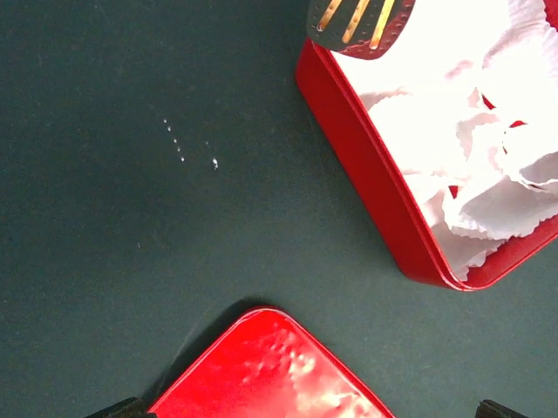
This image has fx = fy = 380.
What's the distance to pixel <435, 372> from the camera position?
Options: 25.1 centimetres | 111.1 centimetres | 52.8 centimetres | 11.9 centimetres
25.1 centimetres
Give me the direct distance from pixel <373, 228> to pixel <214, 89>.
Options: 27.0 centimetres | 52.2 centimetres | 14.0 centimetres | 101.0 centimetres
14.0 centimetres
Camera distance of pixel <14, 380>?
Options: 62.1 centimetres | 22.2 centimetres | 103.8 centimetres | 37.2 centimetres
22.2 centimetres
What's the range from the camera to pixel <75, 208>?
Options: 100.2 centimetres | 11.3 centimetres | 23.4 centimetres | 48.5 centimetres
23.4 centimetres
